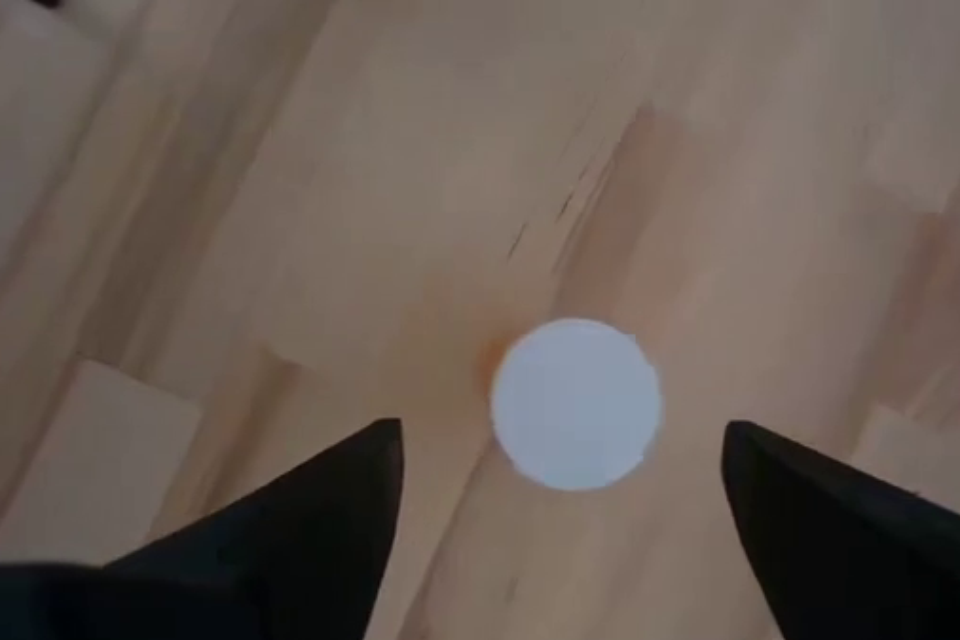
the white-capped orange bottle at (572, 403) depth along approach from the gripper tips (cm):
4.7
